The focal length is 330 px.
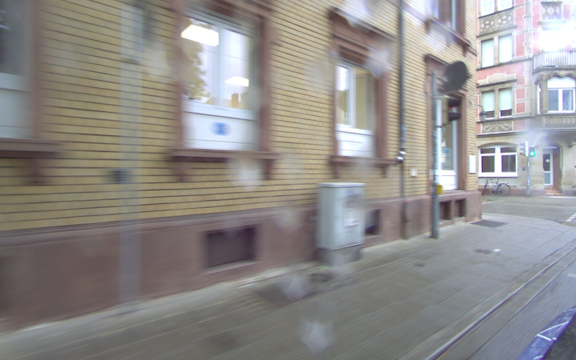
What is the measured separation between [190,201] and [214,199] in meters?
0.32

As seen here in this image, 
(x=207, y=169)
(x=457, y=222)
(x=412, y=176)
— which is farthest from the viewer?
(x=457, y=222)

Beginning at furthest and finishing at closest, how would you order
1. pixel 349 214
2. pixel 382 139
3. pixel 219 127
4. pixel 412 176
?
pixel 412 176, pixel 382 139, pixel 349 214, pixel 219 127

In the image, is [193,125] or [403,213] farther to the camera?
[403,213]

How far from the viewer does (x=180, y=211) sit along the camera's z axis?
390 cm

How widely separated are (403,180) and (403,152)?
0.58 meters

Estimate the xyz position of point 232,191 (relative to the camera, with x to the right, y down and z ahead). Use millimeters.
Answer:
(-737, 147, 4341)

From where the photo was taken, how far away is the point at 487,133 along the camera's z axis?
21484mm

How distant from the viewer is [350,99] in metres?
7.28

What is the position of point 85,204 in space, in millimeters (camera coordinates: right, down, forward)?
(-2006, 237, 3244)

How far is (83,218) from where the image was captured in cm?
320

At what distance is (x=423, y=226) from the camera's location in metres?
7.41

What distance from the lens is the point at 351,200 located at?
5216 millimetres

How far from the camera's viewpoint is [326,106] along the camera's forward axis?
25.6 ft

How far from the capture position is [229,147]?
14.8 feet

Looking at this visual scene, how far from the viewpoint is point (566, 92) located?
1943cm

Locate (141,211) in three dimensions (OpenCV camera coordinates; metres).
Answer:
(-1.61, 0.34, 3.60)

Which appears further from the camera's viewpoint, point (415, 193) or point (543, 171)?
point (543, 171)

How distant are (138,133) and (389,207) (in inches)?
196

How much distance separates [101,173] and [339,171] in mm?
3657

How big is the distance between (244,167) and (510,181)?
21.3 m

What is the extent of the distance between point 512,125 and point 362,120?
18441mm

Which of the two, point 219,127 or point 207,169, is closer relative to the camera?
point 207,169
